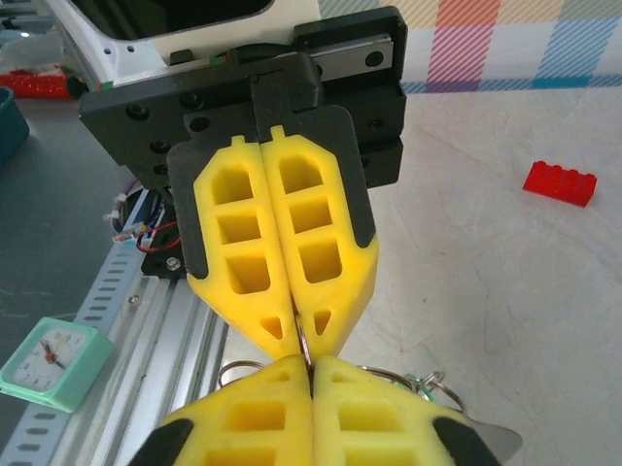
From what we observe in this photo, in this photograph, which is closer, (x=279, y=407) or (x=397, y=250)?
(x=279, y=407)

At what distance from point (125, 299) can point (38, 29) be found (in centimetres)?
65.4

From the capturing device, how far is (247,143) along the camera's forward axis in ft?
0.341

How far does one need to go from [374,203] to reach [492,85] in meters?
0.378

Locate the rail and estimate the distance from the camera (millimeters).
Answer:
[146, 320], 351 millimeters

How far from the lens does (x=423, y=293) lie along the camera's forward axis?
35.0 cm

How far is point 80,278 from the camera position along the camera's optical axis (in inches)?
15.40

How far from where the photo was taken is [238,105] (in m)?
0.111

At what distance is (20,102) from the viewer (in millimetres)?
666

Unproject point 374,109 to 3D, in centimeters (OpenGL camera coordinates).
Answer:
(2.4, 4.4, -13.4)

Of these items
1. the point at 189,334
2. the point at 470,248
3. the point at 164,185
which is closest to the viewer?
the point at 164,185

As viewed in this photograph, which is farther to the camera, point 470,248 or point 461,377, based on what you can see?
point 470,248

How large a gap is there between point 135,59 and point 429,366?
1.158ft

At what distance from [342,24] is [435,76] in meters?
0.585

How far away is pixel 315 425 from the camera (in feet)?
0.204

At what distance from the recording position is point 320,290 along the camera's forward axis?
0.096 m

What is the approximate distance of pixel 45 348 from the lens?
1.000 feet

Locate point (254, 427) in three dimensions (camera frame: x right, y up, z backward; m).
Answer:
(-0.010, -0.037, -0.073)
